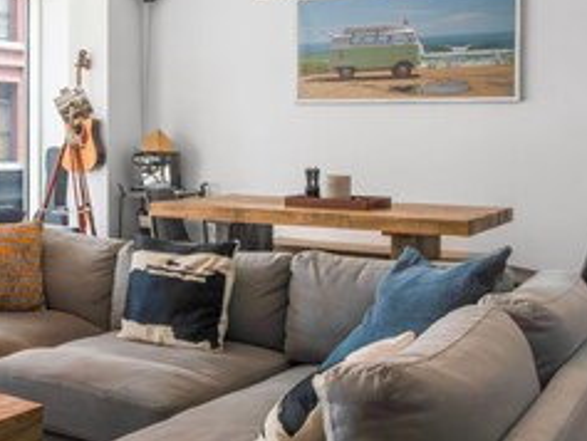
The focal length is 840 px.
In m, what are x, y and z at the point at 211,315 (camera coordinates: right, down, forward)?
(-0.30, 0.34, 3.08)

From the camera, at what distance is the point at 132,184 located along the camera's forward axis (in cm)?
683

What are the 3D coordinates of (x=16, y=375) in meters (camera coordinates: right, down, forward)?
(-0.93, 0.52, 2.75)

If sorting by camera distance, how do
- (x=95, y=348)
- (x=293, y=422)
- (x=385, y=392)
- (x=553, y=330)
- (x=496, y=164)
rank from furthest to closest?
(x=496, y=164), (x=95, y=348), (x=553, y=330), (x=293, y=422), (x=385, y=392)

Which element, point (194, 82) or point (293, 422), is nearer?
point (293, 422)

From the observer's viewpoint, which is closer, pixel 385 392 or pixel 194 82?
pixel 385 392

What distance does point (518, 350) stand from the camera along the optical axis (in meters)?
1.86

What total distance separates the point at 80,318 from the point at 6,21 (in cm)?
405

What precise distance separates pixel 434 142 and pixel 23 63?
3.47 m

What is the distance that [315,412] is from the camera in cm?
179

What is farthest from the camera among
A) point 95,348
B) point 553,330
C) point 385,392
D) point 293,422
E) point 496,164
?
point 496,164

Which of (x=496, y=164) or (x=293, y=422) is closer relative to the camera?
(x=293, y=422)

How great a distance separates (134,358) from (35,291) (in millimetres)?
934

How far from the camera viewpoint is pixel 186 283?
309 centimetres

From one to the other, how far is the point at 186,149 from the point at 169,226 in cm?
147

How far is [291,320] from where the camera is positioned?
3.12 meters

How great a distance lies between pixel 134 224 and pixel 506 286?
444 centimetres

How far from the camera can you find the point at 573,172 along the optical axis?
18.6ft

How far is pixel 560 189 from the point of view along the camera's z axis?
5701 mm

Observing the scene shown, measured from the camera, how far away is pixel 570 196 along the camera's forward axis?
569 cm

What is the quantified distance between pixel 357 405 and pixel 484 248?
470cm

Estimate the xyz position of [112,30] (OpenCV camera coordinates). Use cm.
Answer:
(-146, -154, 658)

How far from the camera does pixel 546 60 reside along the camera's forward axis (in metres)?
5.66
